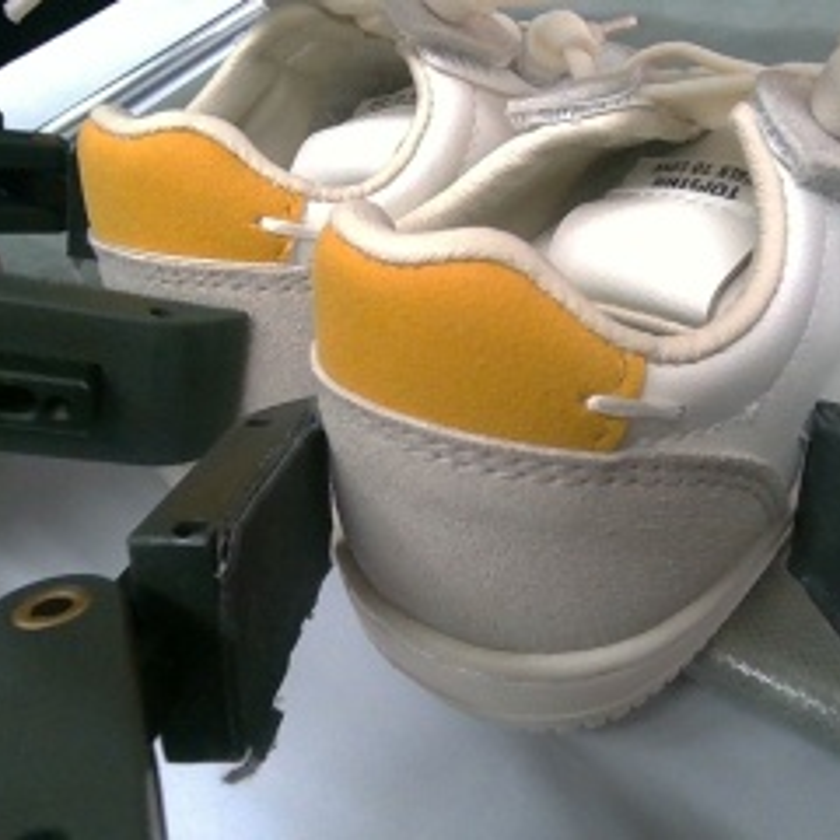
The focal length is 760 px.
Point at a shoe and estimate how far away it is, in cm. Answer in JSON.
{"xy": [596, 323], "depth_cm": 7.8}
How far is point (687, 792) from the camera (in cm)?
11.1
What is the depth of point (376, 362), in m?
0.09
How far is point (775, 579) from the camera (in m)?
0.13
